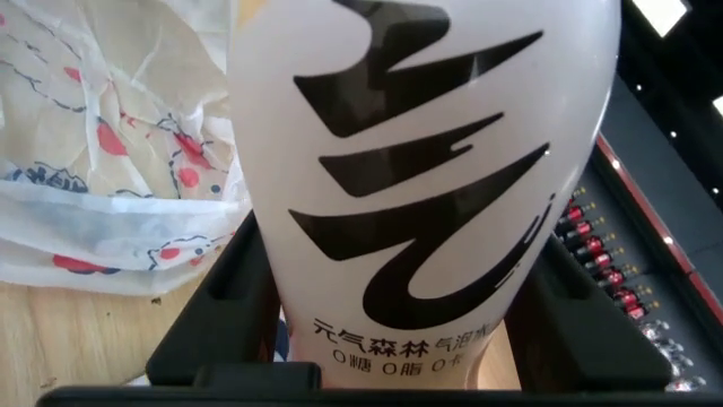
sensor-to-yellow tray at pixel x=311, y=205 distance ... not in the image
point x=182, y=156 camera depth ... 12.5 in
